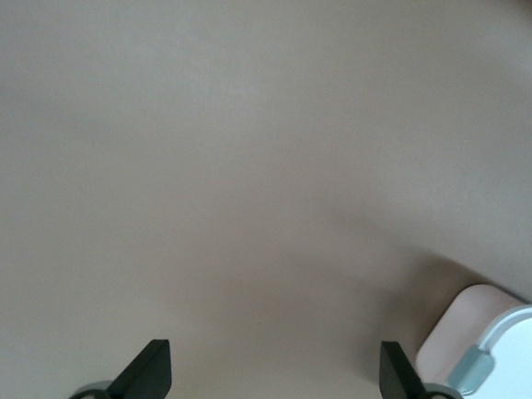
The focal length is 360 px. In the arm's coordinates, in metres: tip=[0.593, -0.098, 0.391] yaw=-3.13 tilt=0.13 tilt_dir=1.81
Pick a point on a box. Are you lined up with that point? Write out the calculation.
Box: at (515, 355)
Going straight down, the gripper lands at: (283, 211)
Gap right in the picture ≈ 0.291 m
Gap up in the picture ≈ -0.162 m
Picture right, in the arm's axes = (cos(yaw), sin(yaw)) = (cos(-3.13), sin(-3.13)) = (-1.000, -0.012)
Picture up, in the arm's axes = (-sin(yaw), cos(yaw)) = (0.012, -1.000)
Move = gap right * picture right + gap up * picture up = 0.291 * (-1.000, -0.012) + (-0.162) * (0.012, -1.000) = (-0.293, 0.159) m
Goal = tip + move = (0.593, -0.098) + (-0.293, 0.159) = (0.300, 0.061) m
Distance to move = sqrt((-0.293)^2 + 0.159^2) = 0.333 m
Lined up (within 0.02 m)? 0.333 >= 0.02, so no
